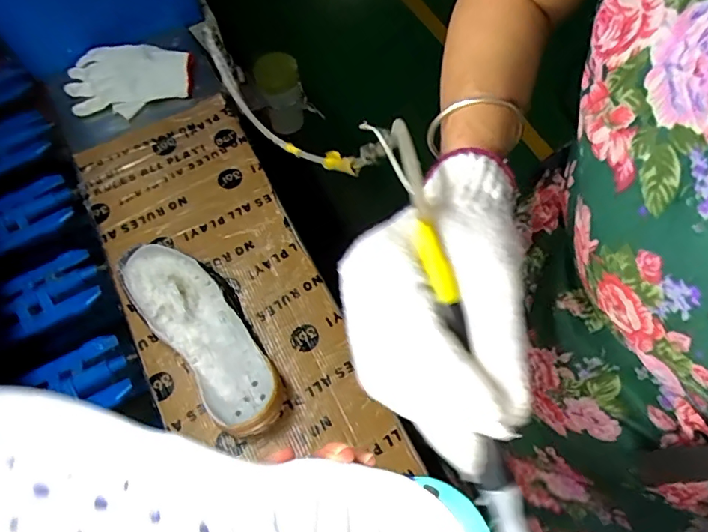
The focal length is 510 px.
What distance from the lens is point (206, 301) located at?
24.16 inches

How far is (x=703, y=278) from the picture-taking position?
17.7cm

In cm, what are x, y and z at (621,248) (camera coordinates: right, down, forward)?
(11.2, -0.7, 21.4)

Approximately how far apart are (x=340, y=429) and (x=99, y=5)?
70.2 cm

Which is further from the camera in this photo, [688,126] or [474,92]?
[474,92]

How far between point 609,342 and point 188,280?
471 millimetres

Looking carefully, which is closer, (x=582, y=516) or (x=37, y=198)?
(x=582, y=516)

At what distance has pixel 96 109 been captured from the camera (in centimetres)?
79.0

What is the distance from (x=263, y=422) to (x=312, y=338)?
0.412 ft

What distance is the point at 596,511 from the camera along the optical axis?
432 millimetres

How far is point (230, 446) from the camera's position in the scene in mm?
559

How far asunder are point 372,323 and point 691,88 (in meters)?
0.157

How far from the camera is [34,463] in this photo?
0.587ft

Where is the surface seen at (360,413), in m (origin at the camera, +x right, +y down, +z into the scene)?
(0.007, 0.164, 0.571)

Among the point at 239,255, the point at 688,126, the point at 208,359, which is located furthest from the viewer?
the point at 239,255

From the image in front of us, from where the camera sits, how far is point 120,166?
2.429 ft

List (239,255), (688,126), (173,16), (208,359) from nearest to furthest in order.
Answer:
(688,126) → (208,359) → (239,255) → (173,16)

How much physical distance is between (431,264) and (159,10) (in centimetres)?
84.7

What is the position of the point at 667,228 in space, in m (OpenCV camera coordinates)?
(0.114, -0.013, 0.187)

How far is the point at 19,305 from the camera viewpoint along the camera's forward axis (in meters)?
0.693

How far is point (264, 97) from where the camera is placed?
0.880 meters

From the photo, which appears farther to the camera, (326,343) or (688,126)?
(326,343)

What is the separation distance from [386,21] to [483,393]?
4.346 feet
